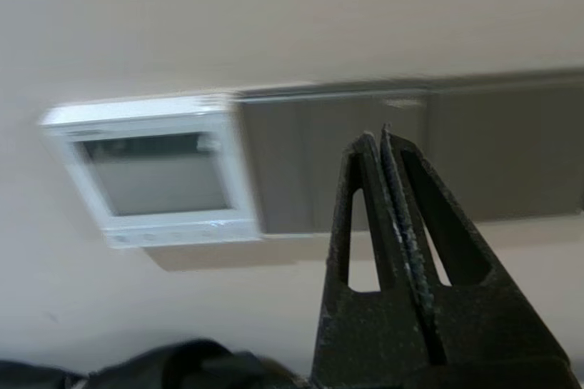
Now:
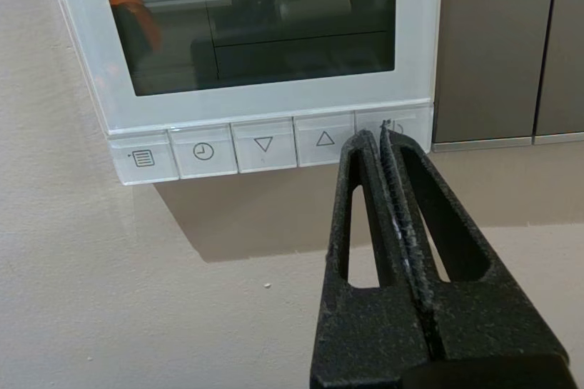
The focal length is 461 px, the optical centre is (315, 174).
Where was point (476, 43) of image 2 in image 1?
[272, 197]
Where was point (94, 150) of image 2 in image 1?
[103, 223]
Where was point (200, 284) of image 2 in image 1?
[168, 280]
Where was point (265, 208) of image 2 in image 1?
[195, 248]
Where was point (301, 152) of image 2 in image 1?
[195, 238]
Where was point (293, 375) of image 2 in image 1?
[230, 325]
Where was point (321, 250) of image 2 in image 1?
[230, 267]
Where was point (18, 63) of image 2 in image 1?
[63, 189]
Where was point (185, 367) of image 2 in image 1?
[167, 318]
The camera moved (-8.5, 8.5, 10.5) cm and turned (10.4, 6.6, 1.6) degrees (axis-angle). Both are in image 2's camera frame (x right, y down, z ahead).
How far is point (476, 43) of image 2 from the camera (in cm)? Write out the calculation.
Same point in image 1: (272, 197)
Lens distortion: small
Corrected for the turn = (272, 197) rotated by (-10.4, -6.6, -1.6) degrees = (217, 286)
Parallax in x = 217 - 476 = -259 px
Pixels from centre = 217 - 315 = -98 px
Depth = (focal length * move right - pixels from centre * move ahead) / parallax = (461 * (-8.5) - (-98) * 10.5) / (-259) = (-3918.5 - (-1029)) / (-259) = -2889.5 / (-259) = 11.2 cm
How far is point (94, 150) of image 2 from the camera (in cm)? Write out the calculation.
Same point in image 1: (103, 223)
Lens distortion: small
Corrected for the turn = (103, 223) rotated by (-10.4, -6.6, -1.6) degrees = (27, 324)
Parallax in y = 324 - 150 = 174 px
Pixels from centre = 324 - 174 = 150 px
Depth = (focal length * move down - pixels from centre * move ahead) / parallax = (461 * 8.5 - 150 * 10.5) / 174 = (3918.5 - 1575) / 174 = 2343.5 / 174 = 13.5 cm
